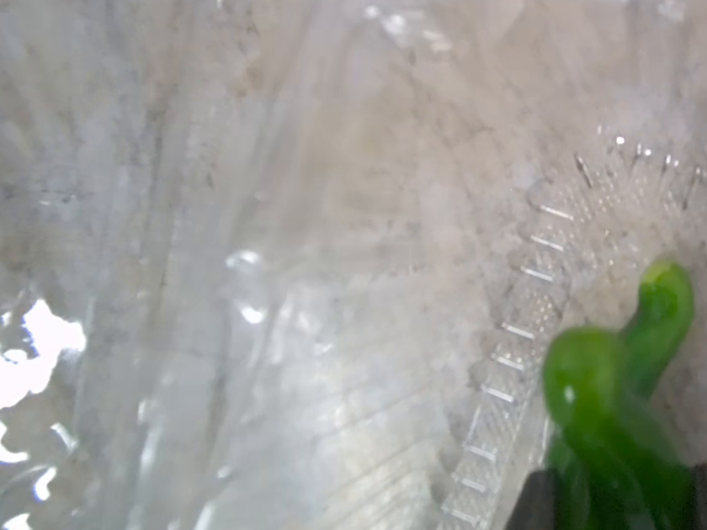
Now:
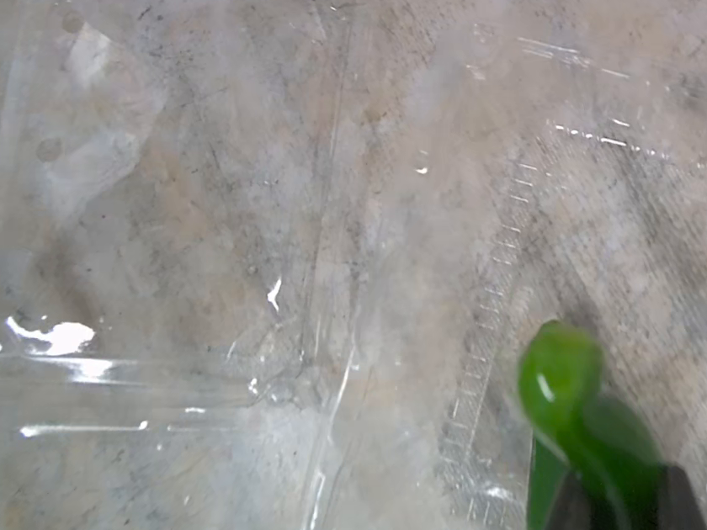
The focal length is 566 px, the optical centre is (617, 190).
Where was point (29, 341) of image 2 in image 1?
out of view
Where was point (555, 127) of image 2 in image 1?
[609, 136]
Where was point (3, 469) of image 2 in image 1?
out of view
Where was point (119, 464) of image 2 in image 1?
out of view
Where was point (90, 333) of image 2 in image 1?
out of view
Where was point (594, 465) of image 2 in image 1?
on the gripper
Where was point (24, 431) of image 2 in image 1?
out of view
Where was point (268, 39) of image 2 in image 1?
out of view
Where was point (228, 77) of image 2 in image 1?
out of view
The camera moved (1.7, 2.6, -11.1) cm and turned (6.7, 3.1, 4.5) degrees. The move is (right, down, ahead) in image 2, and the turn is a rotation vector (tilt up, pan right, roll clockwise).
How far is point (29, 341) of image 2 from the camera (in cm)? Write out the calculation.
In image 1: out of view, so can't triangulate
Depth ≈ 21.9 cm
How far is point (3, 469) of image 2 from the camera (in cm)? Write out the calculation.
In image 1: out of view, so can't triangulate
Depth ≈ 21.2 cm
